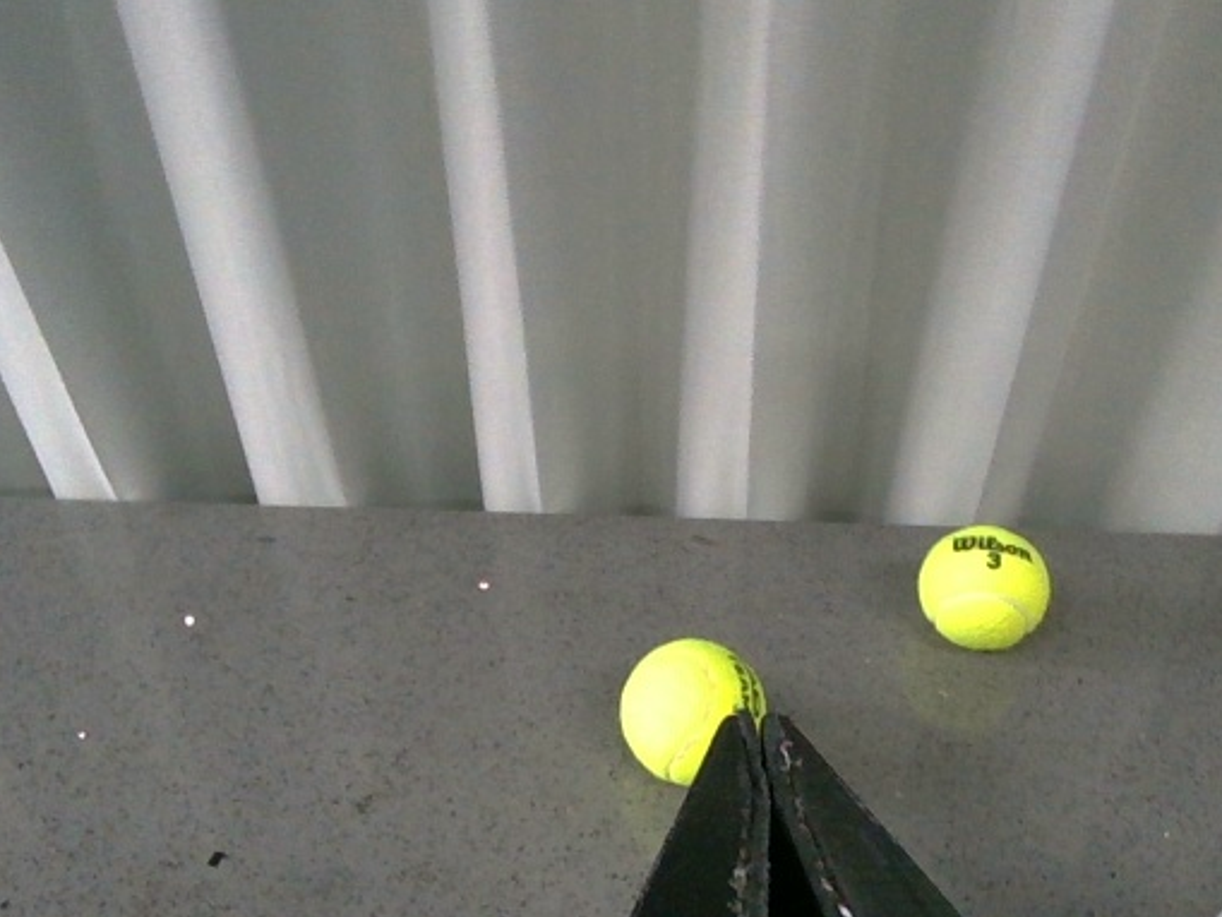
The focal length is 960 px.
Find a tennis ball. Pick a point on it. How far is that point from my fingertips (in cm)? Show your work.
Where the fingertips would meet: pixel (734, 751), depth ≈ 10.2 cm
Tennis ball: pixel (983, 582), depth ≈ 50.3 cm
Forward = object depth - fingertip depth = 50.3 - 10.2 = 40.1 cm
Right of the fingertips ≈ 16.6 cm
Down from the fingertips ≈ -0.4 cm
Distance = sqrt(forward^2 + right^2 + down^2) = sqrt(40.1^2 + 16.6^2 + (-0.4)^2) = 43.4 cm
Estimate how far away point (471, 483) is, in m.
0.663
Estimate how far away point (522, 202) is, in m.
0.516
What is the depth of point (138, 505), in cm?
64.2
